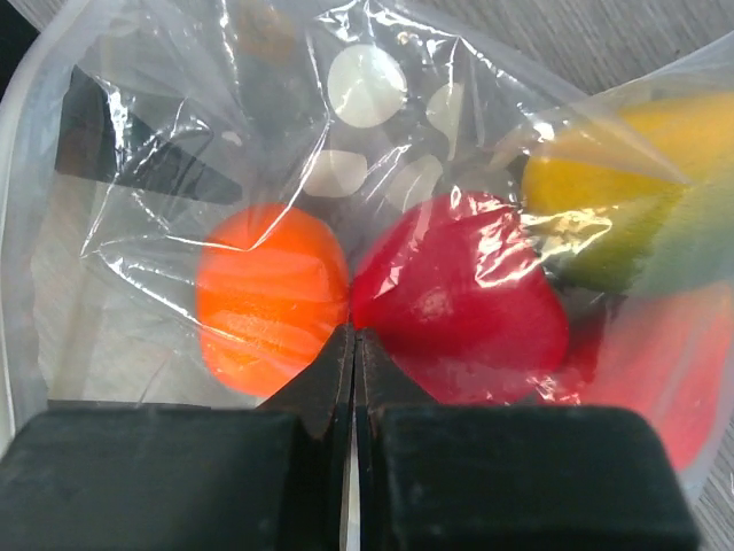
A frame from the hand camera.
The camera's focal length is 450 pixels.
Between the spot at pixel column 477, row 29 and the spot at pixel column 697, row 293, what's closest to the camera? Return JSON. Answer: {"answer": "spot at pixel column 697, row 293"}
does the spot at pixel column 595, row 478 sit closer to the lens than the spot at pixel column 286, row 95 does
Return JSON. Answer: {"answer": true}
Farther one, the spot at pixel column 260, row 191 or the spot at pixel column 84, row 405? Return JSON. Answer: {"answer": "spot at pixel column 84, row 405"}
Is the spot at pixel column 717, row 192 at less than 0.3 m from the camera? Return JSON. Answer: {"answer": true}
